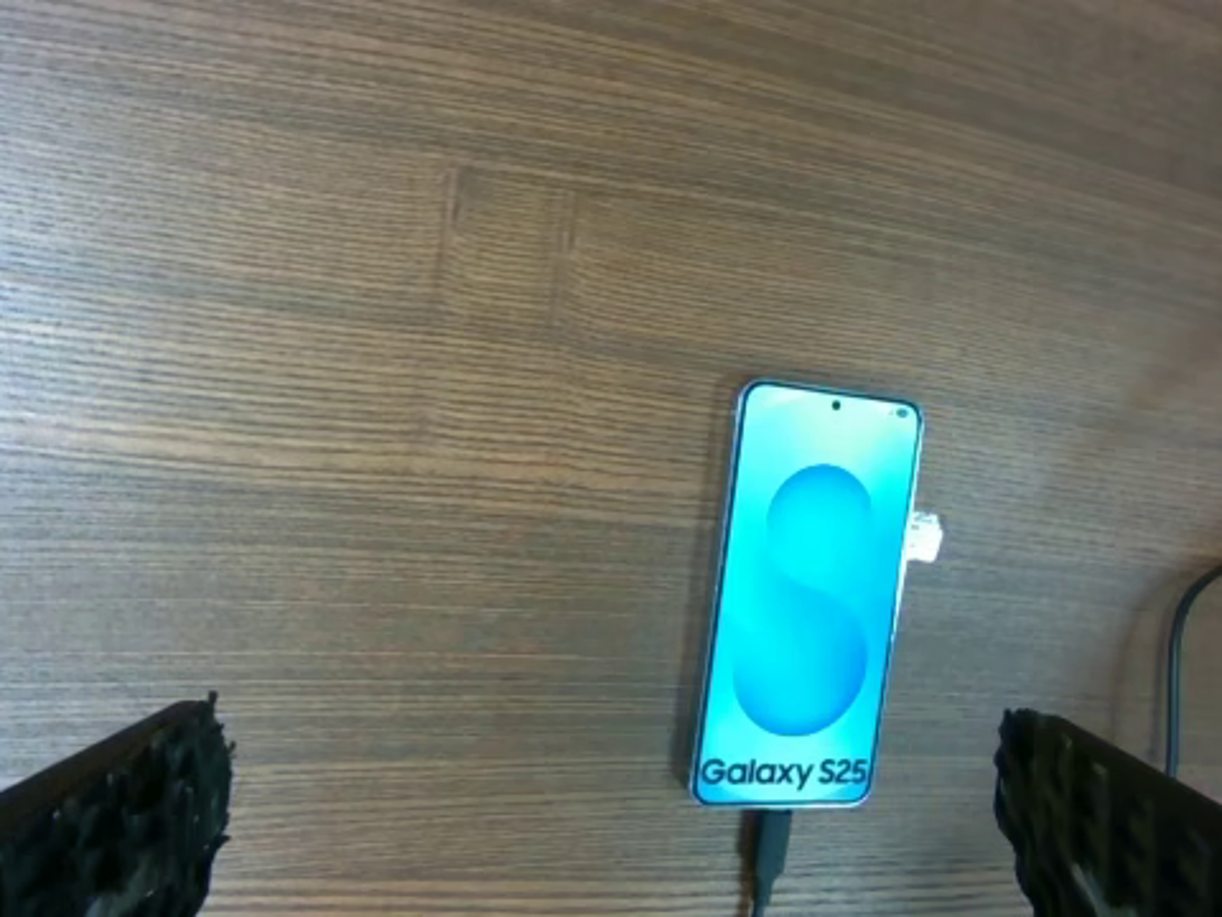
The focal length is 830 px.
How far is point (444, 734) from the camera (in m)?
0.260
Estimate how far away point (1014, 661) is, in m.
0.321
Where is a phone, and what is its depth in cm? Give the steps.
Position in the image: (826, 444)
Edge pixels: (781, 805), (833, 391)
Apparent size = √((833 − 781)² + (805 − 391)²) = 417 px
Real size ≈ 14.4 cm
Depth = focal length × real size ÷ apparent size = 830 × 14.4 ÷ 417 = 28.7 cm
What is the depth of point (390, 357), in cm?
24.8
